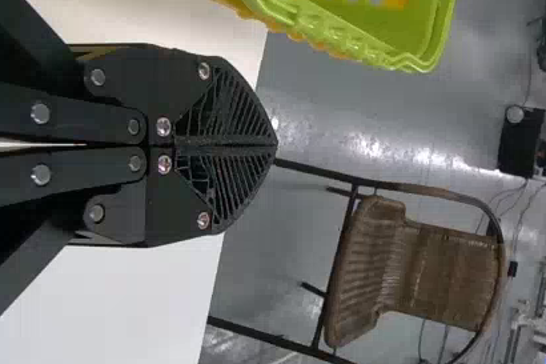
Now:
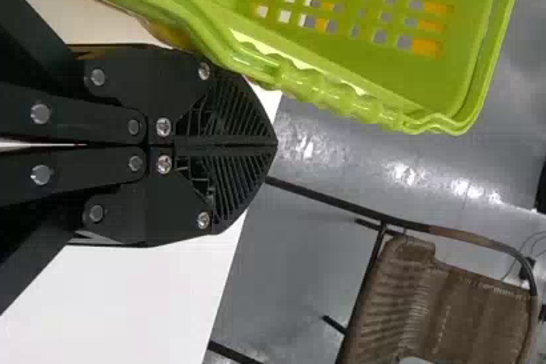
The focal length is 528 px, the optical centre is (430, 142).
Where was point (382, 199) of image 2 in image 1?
[350, 167]
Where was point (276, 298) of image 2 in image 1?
[255, 267]
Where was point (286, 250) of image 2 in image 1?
[261, 220]
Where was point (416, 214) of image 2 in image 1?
[384, 177]
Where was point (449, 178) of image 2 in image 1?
[412, 143]
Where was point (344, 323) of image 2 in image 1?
[323, 287]
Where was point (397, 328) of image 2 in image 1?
[375, 284]
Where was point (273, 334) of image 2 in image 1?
[255, 302]
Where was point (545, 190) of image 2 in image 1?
[506, 150]
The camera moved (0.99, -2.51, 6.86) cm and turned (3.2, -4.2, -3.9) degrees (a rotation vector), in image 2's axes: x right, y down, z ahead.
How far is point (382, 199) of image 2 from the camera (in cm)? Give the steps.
In image 1: (350, 167)
Lens distortion: small
Without the rotation = (350, 167) rotated by (-3.2, 4.2, 3.9) degrees = (386, 192)
Disparity in y = 192 - 199 = -7 px, too small to triangulate
Depth ≈ 211.4 cm
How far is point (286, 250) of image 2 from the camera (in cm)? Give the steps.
In image 1: (261, 220)
Lens distortion: small
Without the rotation = (261, 220) rotated by (-3.2, 4.2, 3.9) degrees = (296, 238)
Disparity in y = 238 - 250 = -12 px
Pixels from centre = 238 - 142 = 96 px
Depth = (focal length · move down - pixels from centre · move ahead) / disparity = (528 · (-2.51) - 96 · 6.86) / (-12) = (-1325.28 - 658.56) / (-12) = -1983.84 / (-12) = 165.3 cm
